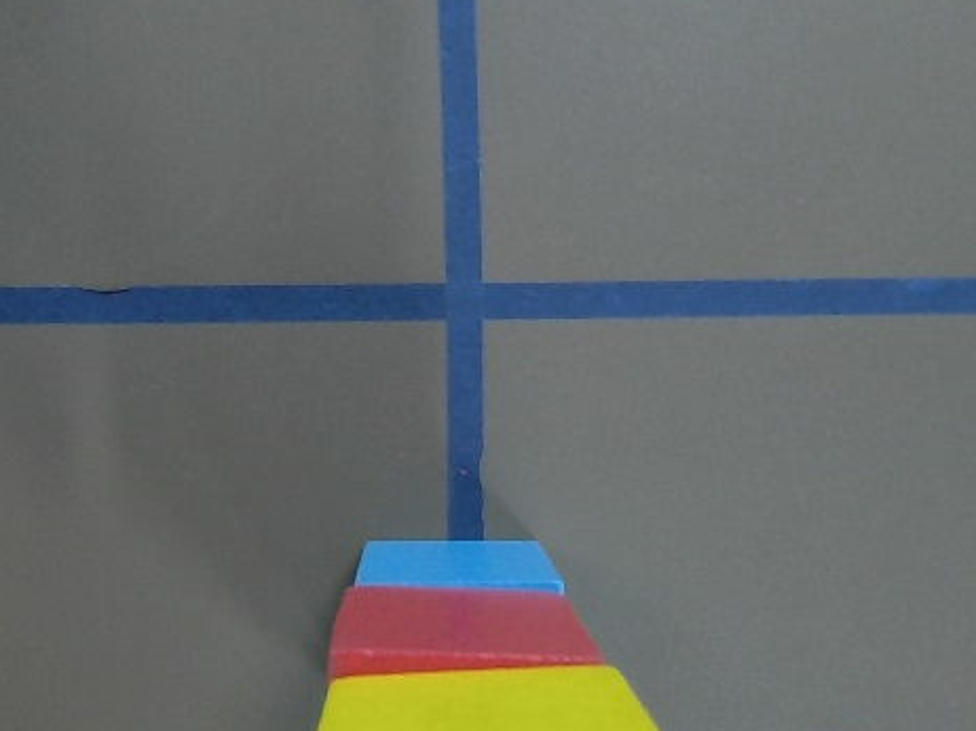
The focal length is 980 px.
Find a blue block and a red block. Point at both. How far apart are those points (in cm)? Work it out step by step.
Blue block: at (391, 563), depth ≈ 24.7 cm
Red block: at (391, 630), depth ≈ 19.2 cm
Offset in the image plane ≈ 0.6 cm
Depth offset = 24.7 - 19.2 = 5.5 cm
Distance = √(offset in the image plane² + depth offset²) = √(0.6² + 5.5²) = 5.5 cm
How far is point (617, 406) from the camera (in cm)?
27.1
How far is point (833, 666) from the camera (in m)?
0.279
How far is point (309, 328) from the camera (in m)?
0.267
